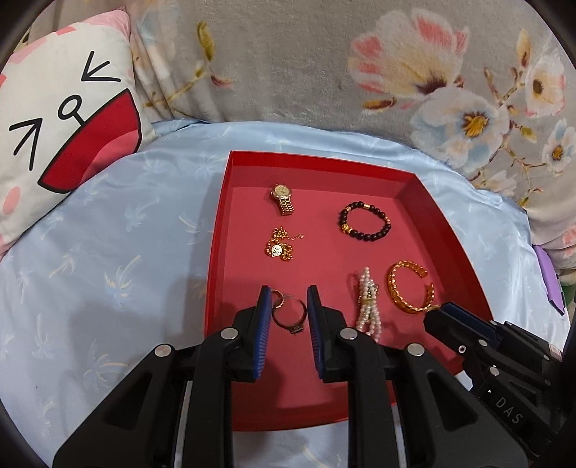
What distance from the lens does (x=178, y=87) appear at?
29.0cm

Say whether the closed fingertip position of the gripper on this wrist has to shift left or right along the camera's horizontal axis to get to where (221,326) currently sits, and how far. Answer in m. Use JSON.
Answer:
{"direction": "left", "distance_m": 0.049}

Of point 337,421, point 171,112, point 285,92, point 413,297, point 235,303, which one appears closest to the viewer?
point 337,421

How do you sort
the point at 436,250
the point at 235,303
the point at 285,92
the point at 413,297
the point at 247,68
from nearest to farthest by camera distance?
the point at 235,303, the point at 413,297, the point at 436,250, the point at 247,68, the point at 285,92

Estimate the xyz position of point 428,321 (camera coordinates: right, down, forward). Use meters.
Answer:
(0.097, 0.060, 0.122)

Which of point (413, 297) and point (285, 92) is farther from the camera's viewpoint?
point (285, 92)

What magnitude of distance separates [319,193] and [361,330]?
0.169 metres

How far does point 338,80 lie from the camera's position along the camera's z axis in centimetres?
27.2

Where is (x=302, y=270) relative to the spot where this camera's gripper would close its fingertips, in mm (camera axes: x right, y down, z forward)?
(13, -2, 65)

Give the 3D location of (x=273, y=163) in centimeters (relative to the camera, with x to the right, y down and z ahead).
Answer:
(-1.7, -7.8, 23.7)

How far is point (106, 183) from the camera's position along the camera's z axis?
21.6 centimetres

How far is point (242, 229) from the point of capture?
8.43 inches

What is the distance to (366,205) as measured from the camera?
0.261 metres

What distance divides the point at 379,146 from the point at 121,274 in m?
0.396

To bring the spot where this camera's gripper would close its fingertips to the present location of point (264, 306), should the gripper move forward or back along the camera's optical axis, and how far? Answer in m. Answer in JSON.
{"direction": "back", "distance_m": 0.031}

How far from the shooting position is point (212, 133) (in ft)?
1.006

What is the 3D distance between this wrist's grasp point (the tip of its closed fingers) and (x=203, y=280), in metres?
0.084

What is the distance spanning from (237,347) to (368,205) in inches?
9.22

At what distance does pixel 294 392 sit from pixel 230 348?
0.093 m

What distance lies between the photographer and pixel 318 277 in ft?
0.637

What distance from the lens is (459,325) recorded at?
0.099m

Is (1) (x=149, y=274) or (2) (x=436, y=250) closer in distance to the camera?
(1) (x=149, y=274)

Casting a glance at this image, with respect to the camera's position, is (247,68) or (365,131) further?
(365,131)

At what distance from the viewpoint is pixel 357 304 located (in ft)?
0.596

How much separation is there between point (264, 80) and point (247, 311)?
33.2 centimetres

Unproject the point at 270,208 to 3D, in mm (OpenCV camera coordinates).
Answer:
(-19, -27, 238)

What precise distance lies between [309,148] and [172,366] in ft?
1.044
